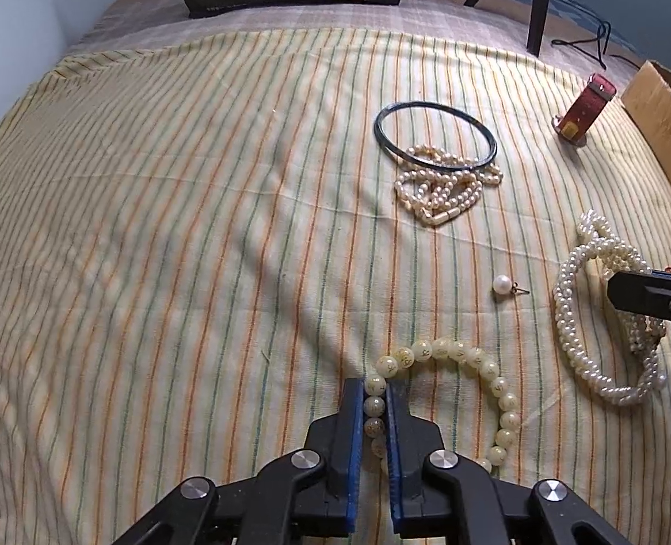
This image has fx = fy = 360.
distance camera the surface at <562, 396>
Estimated at 120 millimetres.
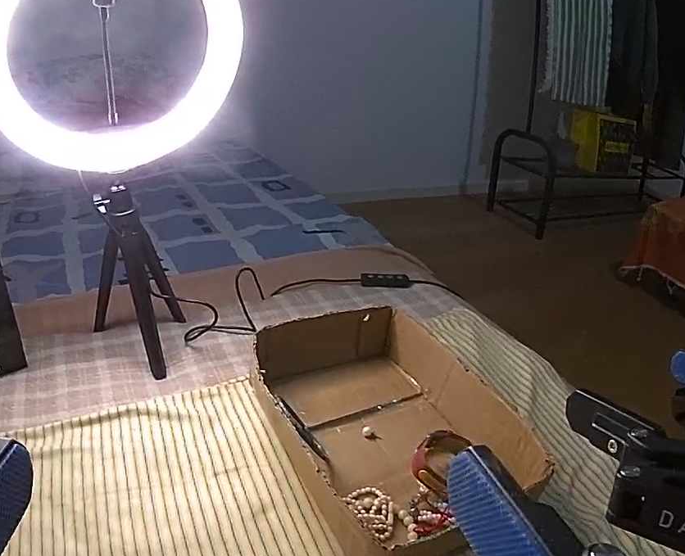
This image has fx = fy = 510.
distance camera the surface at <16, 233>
Estimated at 844 millimetres.
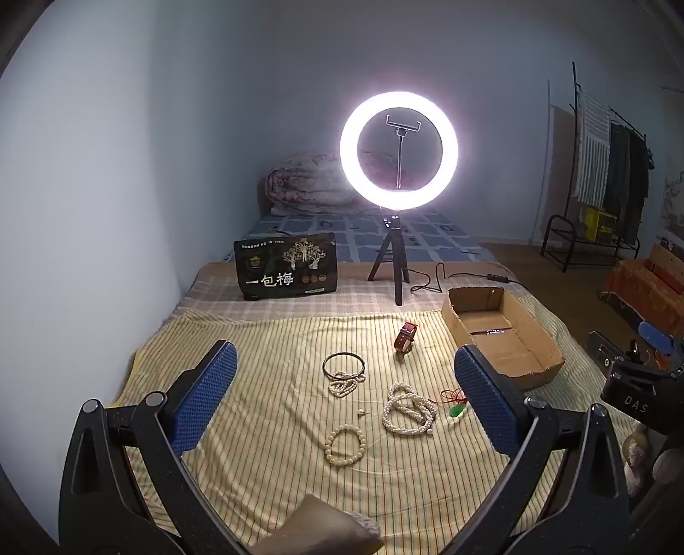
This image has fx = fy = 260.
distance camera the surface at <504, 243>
Estimated at 1960 millimetres.
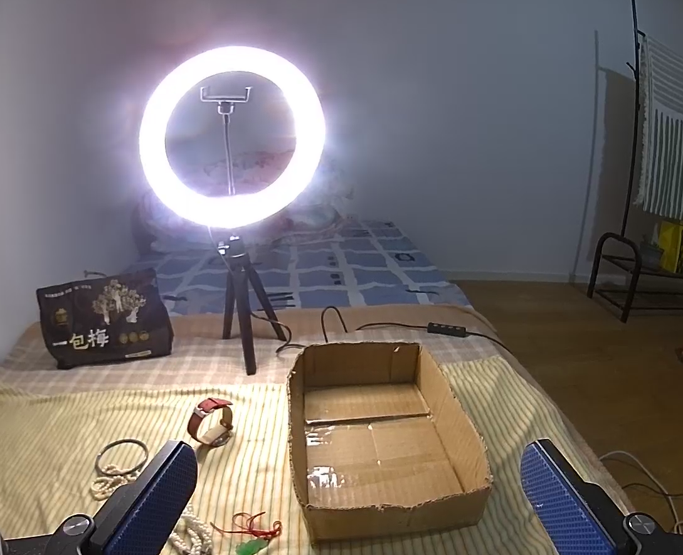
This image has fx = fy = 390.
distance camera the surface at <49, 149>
Estimated at 724 millimetres.
